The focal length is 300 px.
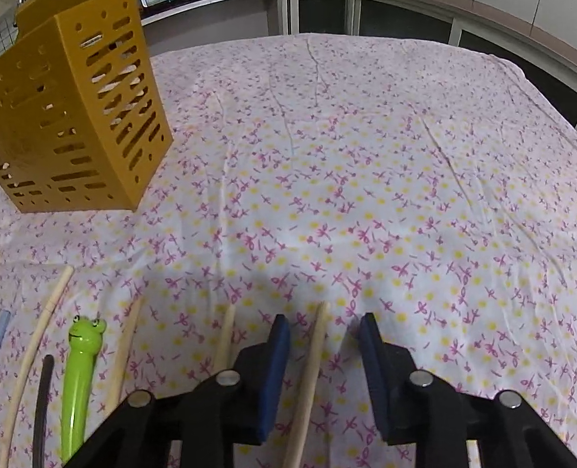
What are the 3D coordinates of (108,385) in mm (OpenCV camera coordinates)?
(-89, 71, 113)

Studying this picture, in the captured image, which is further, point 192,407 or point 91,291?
point 91,291

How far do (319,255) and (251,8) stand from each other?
1.154m

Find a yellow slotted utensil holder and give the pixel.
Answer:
(62,117)

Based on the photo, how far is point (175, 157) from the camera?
20.3 cm

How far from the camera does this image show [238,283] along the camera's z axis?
5.50 inches

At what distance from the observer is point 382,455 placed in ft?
0.294

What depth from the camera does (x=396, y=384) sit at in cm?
7.2

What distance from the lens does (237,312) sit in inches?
5.17

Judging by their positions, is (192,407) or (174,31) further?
(174,31)

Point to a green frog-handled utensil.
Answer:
(79, 382)

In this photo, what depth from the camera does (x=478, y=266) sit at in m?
0.131

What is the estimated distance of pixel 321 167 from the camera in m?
0.181

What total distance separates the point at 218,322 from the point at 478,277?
0.420ft

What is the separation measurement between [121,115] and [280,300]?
14.6cm

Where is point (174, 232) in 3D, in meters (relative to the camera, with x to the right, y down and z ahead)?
(-0.064, -0.001, 0.161)

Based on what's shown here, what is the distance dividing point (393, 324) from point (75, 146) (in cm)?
19.4

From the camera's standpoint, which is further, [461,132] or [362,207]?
[461,132]

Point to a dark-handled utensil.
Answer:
[42, 406]

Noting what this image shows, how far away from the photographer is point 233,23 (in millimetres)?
910
